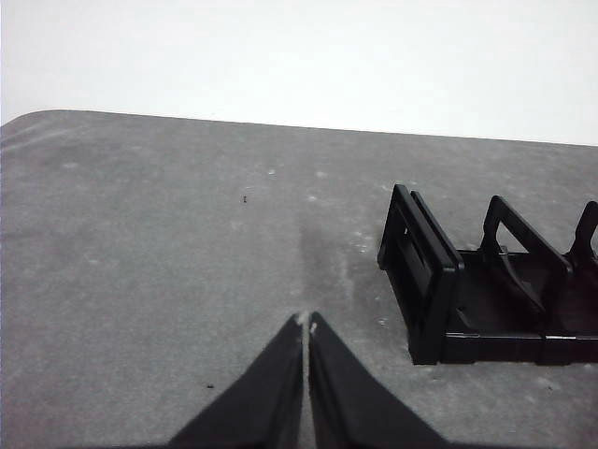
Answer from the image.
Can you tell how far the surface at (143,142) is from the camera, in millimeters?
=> About 589 mm from the camera.
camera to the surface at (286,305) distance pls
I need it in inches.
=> 12.7 in, roughly.
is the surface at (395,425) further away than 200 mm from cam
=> No.
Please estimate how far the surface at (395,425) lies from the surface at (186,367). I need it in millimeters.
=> Just about 220 mm.
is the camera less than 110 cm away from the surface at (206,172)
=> Yes.
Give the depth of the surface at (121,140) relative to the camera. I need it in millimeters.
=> Close to 589 mm.
